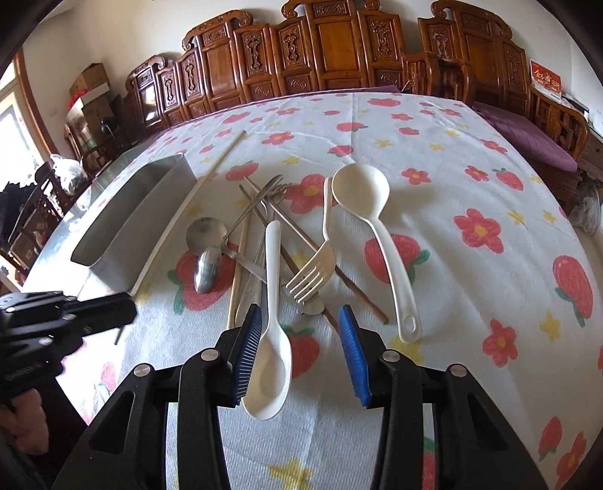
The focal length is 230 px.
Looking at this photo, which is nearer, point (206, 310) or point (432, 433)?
point (432, 433)

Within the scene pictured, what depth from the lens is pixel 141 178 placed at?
31.1 cm

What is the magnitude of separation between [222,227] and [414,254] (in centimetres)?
18.1

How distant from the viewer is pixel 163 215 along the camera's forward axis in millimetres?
252

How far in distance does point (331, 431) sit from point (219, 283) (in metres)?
0.145

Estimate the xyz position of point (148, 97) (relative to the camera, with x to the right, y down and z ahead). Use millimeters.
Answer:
(-1174, -1217, 1197)

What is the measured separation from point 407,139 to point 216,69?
1.390 m

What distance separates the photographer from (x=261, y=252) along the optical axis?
20.4cm

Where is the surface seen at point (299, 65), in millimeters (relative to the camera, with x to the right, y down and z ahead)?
(-4, -1016, 943)

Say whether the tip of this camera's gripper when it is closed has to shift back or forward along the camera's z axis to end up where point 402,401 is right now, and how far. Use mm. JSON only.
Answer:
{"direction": "back", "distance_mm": 75}

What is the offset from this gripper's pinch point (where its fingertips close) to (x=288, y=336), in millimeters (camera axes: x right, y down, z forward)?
(-9, 19, 22)

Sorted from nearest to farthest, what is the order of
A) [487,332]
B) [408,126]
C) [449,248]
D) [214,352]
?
[214,352]
[487,332]
[449,248]
[408,126]

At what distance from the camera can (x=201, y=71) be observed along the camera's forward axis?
1042mm

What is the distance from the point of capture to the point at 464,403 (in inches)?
1.91

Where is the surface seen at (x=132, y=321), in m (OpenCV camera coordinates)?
(-0.111, 0.044, 0.119)

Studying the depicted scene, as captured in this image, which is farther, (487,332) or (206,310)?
(206,310)

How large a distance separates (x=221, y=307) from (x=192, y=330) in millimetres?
32

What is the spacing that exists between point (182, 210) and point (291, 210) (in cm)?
15.7

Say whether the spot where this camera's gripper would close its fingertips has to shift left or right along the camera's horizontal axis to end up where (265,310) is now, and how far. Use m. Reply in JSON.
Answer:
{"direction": "left", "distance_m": 0.026}

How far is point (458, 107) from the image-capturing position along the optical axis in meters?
0.395

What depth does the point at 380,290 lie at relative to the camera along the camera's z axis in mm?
159

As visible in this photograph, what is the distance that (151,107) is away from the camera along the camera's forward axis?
1253mm

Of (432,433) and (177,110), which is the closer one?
(432,433)

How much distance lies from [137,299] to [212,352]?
18.4 cm

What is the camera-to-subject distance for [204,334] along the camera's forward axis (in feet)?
0.531

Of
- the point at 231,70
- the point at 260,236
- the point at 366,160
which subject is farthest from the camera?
the point at 231,70

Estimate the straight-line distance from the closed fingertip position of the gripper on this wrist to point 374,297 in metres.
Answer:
0.058
